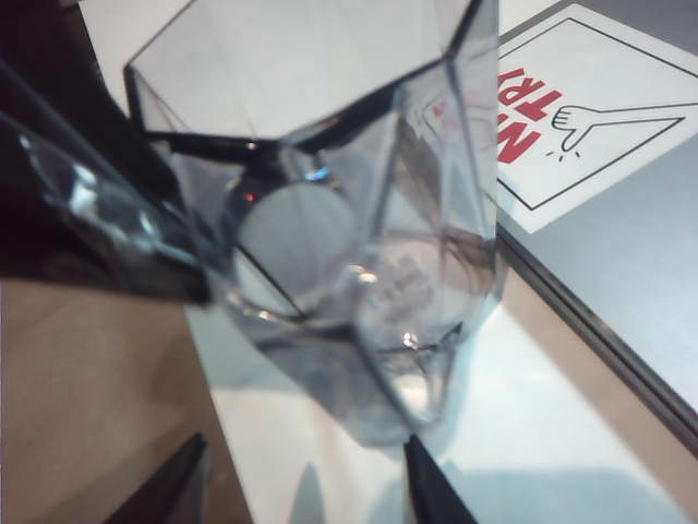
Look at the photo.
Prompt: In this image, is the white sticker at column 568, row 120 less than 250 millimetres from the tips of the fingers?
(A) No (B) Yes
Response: (B)

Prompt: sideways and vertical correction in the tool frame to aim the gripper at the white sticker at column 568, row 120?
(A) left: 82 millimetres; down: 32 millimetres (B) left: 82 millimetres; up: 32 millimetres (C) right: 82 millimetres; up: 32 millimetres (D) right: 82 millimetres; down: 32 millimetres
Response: (C)

